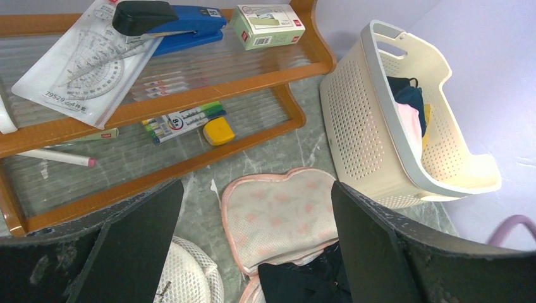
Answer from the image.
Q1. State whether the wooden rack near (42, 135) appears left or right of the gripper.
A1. Left

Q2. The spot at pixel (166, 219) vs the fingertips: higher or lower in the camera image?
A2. Lower

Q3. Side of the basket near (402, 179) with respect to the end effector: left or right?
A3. Right

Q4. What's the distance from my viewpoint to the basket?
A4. ~17.8 inches

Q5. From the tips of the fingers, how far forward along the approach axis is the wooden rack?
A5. ~3.2 inches

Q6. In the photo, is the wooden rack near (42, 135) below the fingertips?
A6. No

